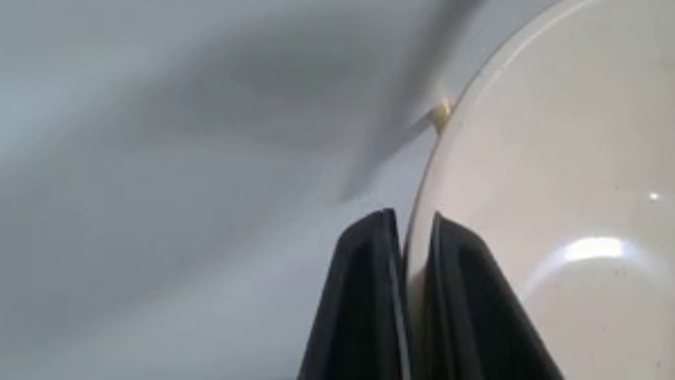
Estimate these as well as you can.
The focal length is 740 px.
**Quick one: how much further out is the spot at pixel (141, 292) than the spot at pixel (628, 30)?**
243 millimetres

**Between the spot at pixel (195, 304) and the spot at pixel (497, 218), which is nearer the lens?**
the spot at pixel (497, 218)

**Could you estimate how far the spot at pixel (651, 159) is from the camera?**
166 millimetres

**The spot at pixel (626, 358) and the spot at pixel (180, 351): which one is nearer to the camera?**
the spot at pixel (626, 358)

